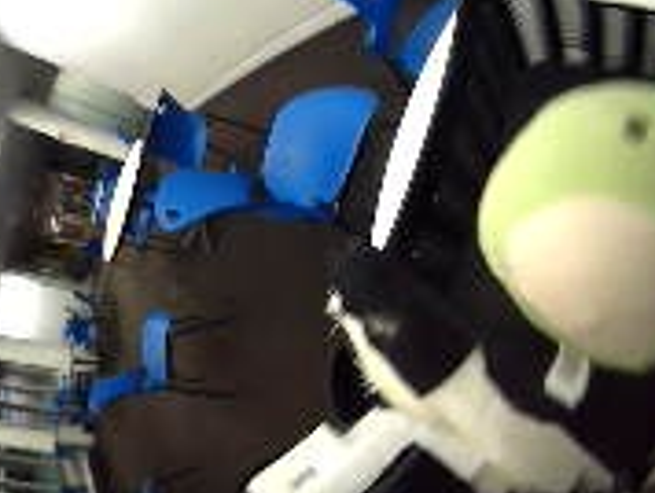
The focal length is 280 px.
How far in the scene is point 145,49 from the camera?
1902 millimetres

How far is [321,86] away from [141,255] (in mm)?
3343

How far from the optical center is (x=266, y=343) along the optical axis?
5.188 ft

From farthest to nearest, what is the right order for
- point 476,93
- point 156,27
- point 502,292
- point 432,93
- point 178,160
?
point 156,27, point 178,160, point 432,93, point 502,292, point 476,93

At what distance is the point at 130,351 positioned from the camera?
115.51 inches

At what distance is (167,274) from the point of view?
2.63 meters

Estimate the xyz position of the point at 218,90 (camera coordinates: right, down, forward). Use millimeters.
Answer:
(-1229, -1777, 2671)

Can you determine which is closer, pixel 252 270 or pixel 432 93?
pixel 432 93

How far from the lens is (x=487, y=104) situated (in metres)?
0.21

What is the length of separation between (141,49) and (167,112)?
1.68 meters

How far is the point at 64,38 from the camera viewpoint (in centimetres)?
153.3

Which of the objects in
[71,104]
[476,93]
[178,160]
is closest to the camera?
[476,93]

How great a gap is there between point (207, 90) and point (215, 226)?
1.75 m

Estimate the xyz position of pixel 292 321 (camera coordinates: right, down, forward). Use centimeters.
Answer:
(-18.2, 41.3, 149.0)

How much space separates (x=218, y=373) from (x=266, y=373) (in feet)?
1.70

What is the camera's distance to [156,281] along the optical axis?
2798 mm

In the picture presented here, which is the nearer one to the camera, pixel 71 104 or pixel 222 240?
pixel 222 240

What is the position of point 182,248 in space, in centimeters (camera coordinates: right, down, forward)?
(-136.6, 5.4, 241.1)

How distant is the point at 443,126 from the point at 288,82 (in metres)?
2.07

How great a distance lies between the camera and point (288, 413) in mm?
1387

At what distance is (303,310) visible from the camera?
145.9 centimetres

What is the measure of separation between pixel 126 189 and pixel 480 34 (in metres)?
1.90

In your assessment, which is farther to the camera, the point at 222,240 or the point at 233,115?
the point at 233,115
